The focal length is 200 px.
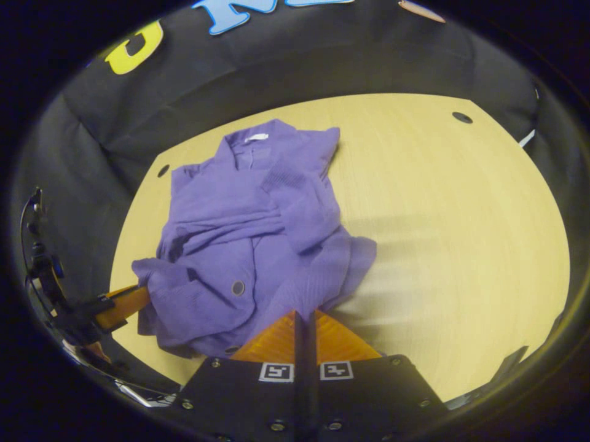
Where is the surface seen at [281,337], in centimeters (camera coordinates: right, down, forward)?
(-0.8, 7.5, 9.8)

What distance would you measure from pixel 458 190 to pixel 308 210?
22.3 centimetres

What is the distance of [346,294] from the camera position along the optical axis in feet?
0.631

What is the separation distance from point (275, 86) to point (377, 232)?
1.582ft

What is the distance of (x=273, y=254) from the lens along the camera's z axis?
238 millimetres

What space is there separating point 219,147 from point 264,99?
0.221m

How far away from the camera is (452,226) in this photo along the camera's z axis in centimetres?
19.9

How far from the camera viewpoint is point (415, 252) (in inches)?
7.90

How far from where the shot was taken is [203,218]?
259mm

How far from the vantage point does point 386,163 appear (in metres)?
0.283

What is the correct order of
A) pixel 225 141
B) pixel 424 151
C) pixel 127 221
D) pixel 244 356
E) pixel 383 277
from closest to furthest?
pixel 244 356, pixel 383 277, pixel 424 151, pixel 225 141, pixel 127 221

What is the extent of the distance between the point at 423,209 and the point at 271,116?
0.452 meters

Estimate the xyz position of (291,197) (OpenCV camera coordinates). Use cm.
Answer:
(-0.4, -3.2, 23.9)

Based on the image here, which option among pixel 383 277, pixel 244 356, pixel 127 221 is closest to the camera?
pixel 244 356

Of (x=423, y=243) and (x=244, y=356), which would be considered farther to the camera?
(x=423, y=243)

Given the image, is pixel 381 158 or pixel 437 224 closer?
pixel 437 224

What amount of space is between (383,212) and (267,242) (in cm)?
15.2

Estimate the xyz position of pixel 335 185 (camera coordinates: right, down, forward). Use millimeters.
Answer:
(58, -60, 288)

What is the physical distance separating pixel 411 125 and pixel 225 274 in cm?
44.5

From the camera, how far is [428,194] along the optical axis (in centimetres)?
23.3

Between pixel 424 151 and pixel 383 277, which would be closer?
pixel 383 277

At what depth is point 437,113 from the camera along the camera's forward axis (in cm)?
31.9

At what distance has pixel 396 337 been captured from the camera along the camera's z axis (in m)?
0.158
